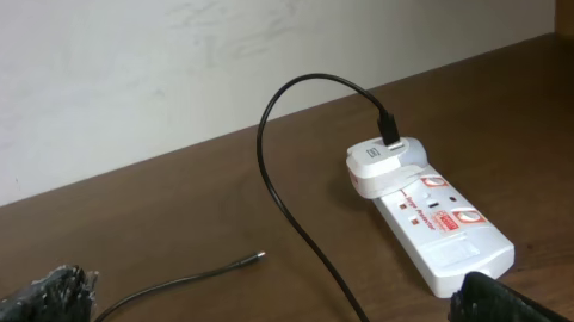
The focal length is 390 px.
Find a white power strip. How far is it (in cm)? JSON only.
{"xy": [455, 245], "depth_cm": 28.5}
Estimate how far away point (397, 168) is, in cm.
34.4
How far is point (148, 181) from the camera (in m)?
0.558
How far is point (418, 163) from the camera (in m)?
0.348
